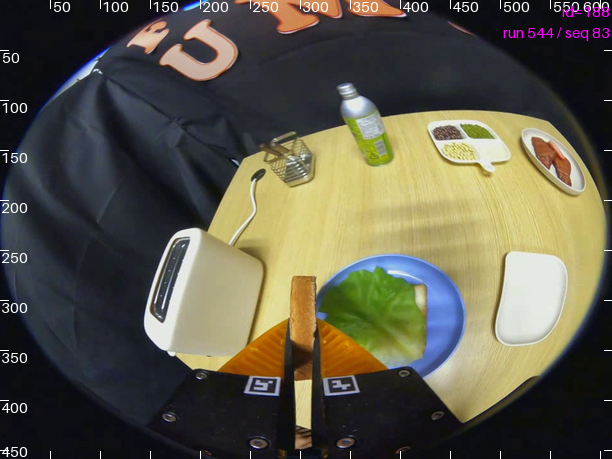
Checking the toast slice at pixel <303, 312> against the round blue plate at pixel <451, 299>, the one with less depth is the toast slice.
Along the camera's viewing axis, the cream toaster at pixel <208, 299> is 262 millimetres out.
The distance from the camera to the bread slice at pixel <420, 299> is 214 millimetres.
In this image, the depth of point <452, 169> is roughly 298 millimetres.
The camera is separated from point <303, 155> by 456 millimetres.
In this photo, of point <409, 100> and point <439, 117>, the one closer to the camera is point <439, 117>.
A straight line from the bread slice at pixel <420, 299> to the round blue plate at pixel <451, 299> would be 41 millimetres long.
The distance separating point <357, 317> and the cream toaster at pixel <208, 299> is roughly 209 millimetres.
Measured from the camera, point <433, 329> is 193 millimetres away.
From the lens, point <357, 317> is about 239 millimetres away.
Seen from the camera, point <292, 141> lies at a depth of 449 millimetres.
